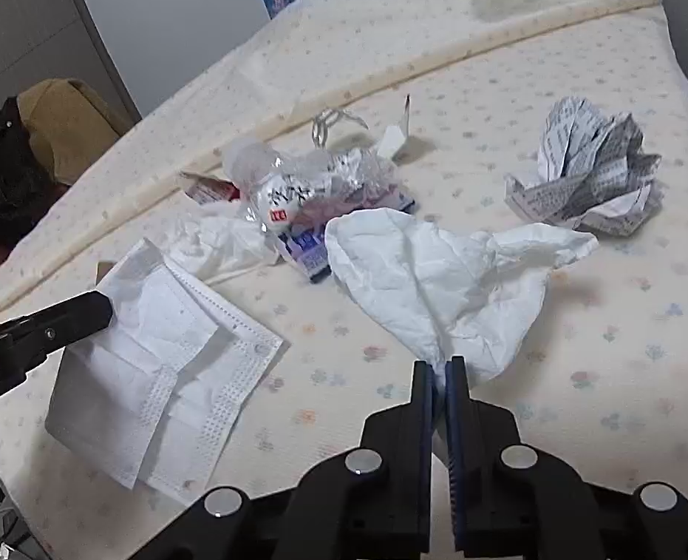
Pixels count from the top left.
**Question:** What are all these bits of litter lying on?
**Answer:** A cream cloth with a small floral print

**Question:** I want to know how far the spot at pixel (186,165) is from the camera. (in cm) Round it. Return JSON.
**Answer:** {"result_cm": 38}

**Question:** closer to camera: the spot at pixel (448,101) or the spot at pixel (230,414)? Return JSON.
**Answer:** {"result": "spot at pixel (230,414)"}

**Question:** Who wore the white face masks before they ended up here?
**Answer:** The photo can't show who wore them, so I can't tell.

**Question:** the crumpled white tissue at (448,273) further from lens than the spot at pixel (237,145)
Return JSON.
**Answer:** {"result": false}

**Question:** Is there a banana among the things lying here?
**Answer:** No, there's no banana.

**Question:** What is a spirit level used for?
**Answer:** It is used to check whether a surface is perfectly horizontal or vertical.

**Question:** please estimate depth for the spot at pixel (86,63)
(in cm) Round it. Return JSON.
**Answer:** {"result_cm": 157}

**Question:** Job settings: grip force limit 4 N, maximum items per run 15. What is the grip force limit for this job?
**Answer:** The grip force limit is 4 N.

